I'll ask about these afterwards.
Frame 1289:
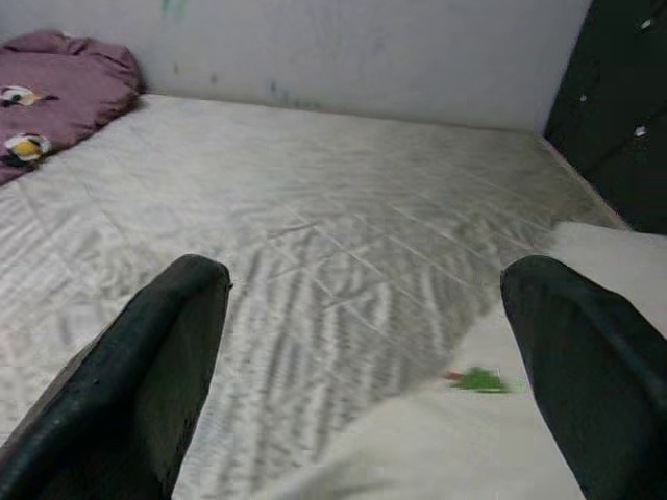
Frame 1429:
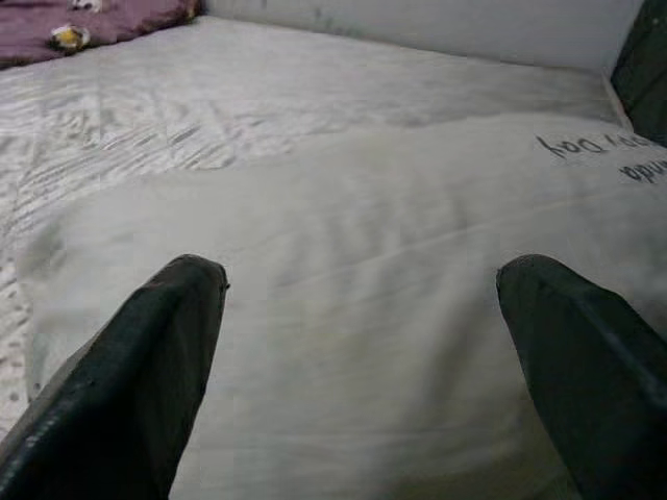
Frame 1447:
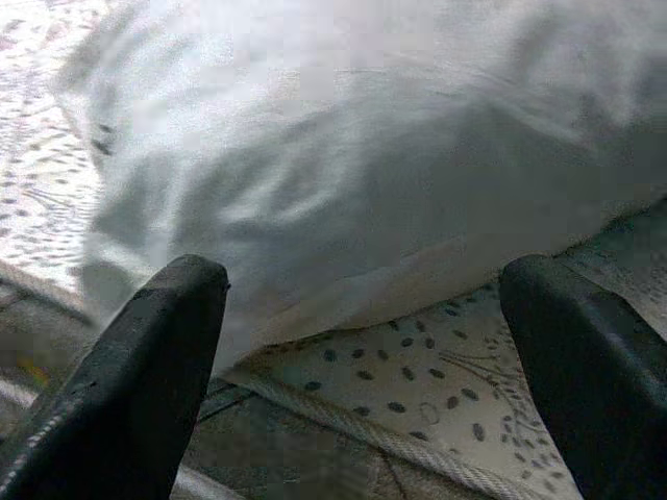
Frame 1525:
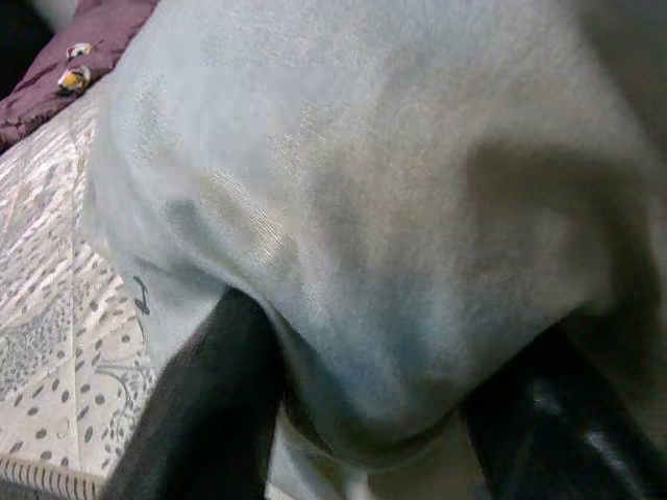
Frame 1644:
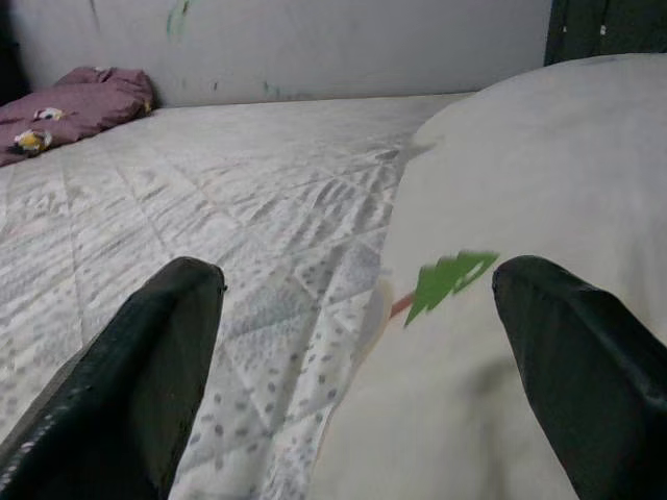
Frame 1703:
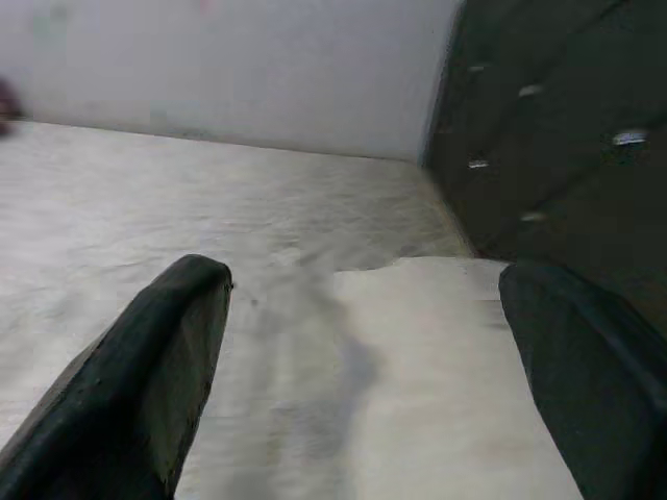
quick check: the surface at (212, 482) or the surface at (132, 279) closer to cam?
surface at (212, 482)
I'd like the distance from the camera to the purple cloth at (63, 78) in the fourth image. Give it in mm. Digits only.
1052
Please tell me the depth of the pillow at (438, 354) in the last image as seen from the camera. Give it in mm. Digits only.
425
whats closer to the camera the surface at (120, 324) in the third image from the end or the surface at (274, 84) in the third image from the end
surface at (274, 84) in the third image from the end
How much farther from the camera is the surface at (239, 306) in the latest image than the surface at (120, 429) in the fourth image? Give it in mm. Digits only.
455
